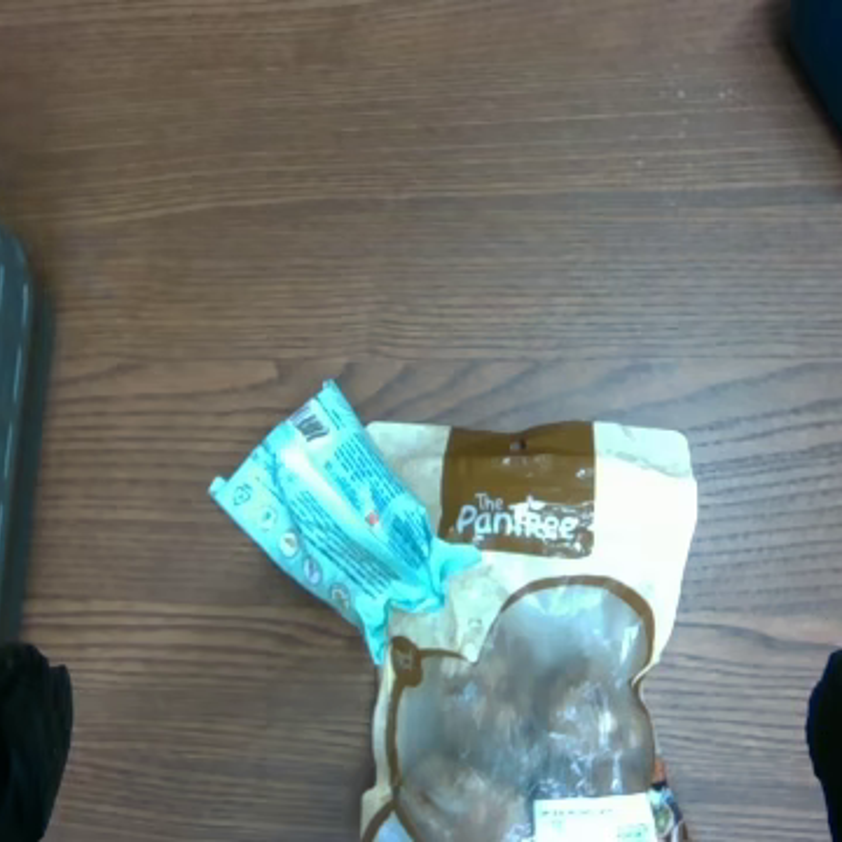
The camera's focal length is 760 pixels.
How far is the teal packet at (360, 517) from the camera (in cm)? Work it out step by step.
True span ≈ 6.4 cm
Endpoints: (292, 577), (399, 483)
Apparent span = sqrt((399 - 292)^2 + (577 - 483)^2) = 142 px
Distance from the camera = focal length * true span / apparent span = 760 * 6.4 / 142 = 34.3 cm
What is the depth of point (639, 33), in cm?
40.7
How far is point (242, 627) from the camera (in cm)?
36.6
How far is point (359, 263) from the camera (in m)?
0.396
